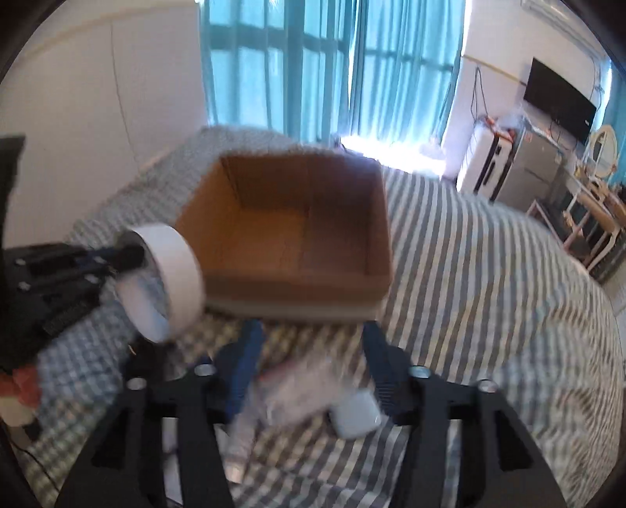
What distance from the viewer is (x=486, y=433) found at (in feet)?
0.132

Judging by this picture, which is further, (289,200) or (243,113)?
(243,113)

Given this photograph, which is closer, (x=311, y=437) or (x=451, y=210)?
(x=311, y=437)

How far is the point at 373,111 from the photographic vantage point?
1900 mm

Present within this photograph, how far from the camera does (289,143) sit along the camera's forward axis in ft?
1.828

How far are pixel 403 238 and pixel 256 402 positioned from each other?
0.941 ft

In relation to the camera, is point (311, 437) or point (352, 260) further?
point (352, 260)

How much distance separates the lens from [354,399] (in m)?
0.214

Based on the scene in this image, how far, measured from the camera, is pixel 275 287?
188 millimetres

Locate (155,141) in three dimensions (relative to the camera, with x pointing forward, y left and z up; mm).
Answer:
(595, 518, 398)

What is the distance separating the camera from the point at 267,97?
1.025m

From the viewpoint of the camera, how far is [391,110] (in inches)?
71.33

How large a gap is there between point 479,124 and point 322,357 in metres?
2.008

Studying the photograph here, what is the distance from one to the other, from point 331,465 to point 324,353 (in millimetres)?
128

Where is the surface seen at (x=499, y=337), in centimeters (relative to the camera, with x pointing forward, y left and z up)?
(20.5, -21.3, -8.5)

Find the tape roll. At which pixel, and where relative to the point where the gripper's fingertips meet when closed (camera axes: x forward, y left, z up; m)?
(176, 270), offset (0.007, 0.087, 0.032)

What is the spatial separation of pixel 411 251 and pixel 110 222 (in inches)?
22.63

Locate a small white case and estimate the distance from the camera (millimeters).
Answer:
(358,416), 199 millimeters

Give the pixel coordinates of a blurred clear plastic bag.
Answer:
(297, 387)

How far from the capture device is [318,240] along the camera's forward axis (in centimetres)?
33.8
